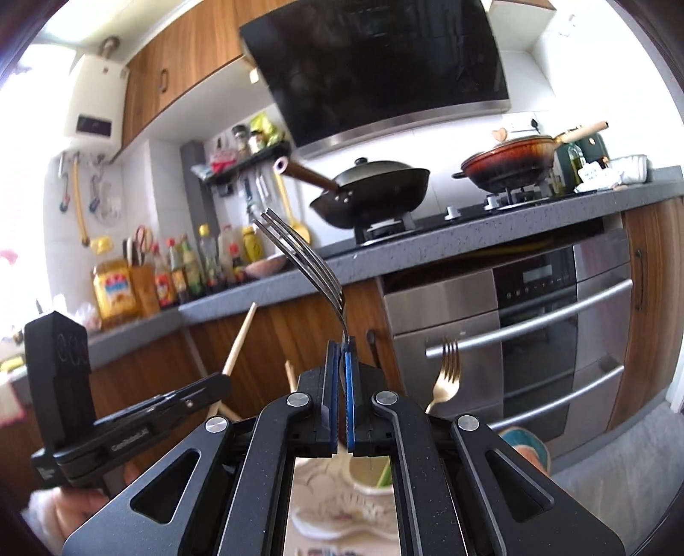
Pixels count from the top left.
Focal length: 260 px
Operator: Would point <140, 394> be more than 200 millimeters from the camera in this shot?
[A] No
[B] Yes
Robot: [B] Yes
Operator: Would point <299, 194> be more than 600 millimeters from the camera in this shot?
[A] No
[B] Yes
Robot: [B] Yes
Operator: Would point <128, 370> be more than 900 millimeters from the camera in this shot?
[A] No
[B] Yes
Robot: [A] No
